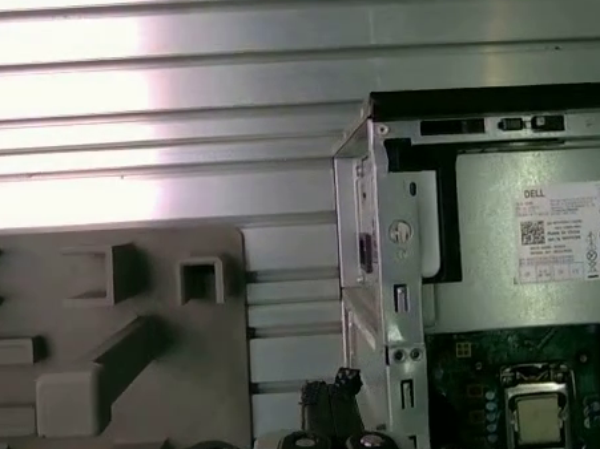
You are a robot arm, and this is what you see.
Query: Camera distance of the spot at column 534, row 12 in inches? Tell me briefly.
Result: Close to 15.1 inches.
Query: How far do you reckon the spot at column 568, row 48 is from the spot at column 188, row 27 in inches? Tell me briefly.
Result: About 11.1 inches.
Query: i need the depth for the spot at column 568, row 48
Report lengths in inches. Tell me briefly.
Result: 15.1 inches or so.
